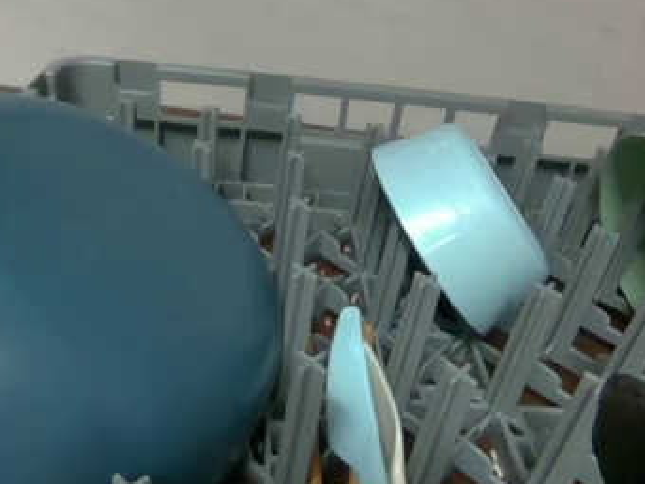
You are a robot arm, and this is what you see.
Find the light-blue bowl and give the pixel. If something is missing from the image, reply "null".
(x=458, y=226)
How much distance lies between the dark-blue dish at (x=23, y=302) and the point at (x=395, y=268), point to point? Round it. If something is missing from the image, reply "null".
About 20 centimetres
